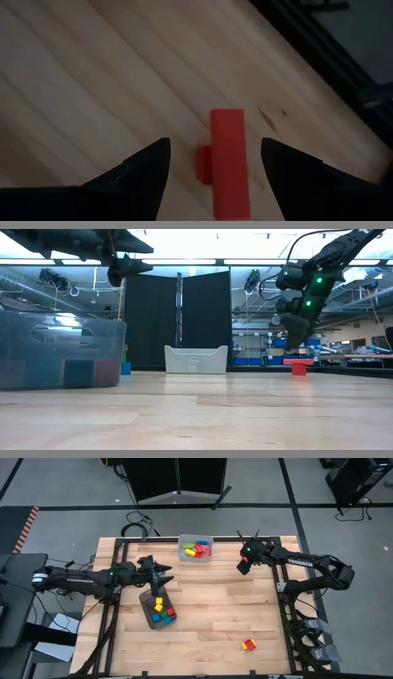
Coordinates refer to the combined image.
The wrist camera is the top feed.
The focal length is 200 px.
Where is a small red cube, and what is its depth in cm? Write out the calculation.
Pixel: (202, 165)
Endpoints: (202, 145), (204, 184)
Apparent size = √((204 − 202)² + (184 − 145)²) = 39 px
Real size ≈ 3.0 cm
Depth = focal length × real size ÷ apparent size = 200 × 3.0 ÷ 39 = 15.4 cm
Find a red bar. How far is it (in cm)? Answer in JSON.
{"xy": [228, 161], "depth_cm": 13.5}
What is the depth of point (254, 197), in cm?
18.0
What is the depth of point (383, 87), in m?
0.203
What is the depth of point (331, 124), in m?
0.208
